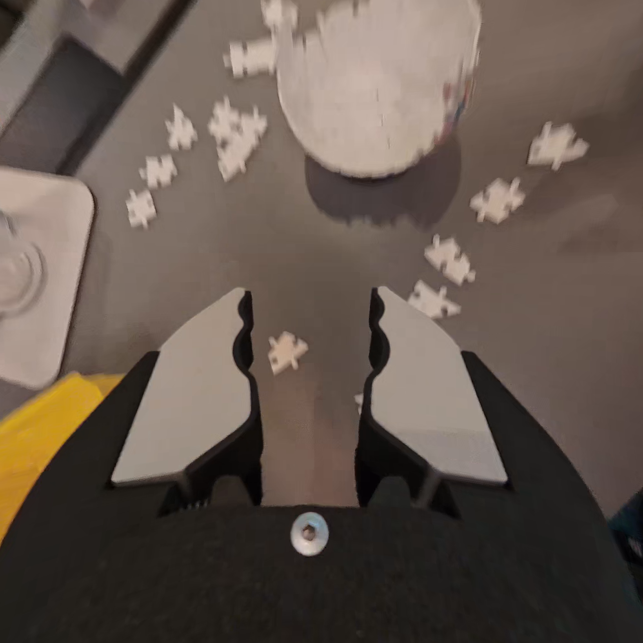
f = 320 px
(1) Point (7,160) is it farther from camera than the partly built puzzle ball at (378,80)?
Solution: yes
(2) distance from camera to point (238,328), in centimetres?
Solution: Its depth is about 10.0 cm.
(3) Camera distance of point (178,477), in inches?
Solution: Roughly 2.4 in from the viewpoint.
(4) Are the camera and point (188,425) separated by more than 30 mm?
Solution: yes
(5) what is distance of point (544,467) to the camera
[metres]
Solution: About 0.064 m.
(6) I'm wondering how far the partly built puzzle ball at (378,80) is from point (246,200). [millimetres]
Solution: Looks like 152 mm.
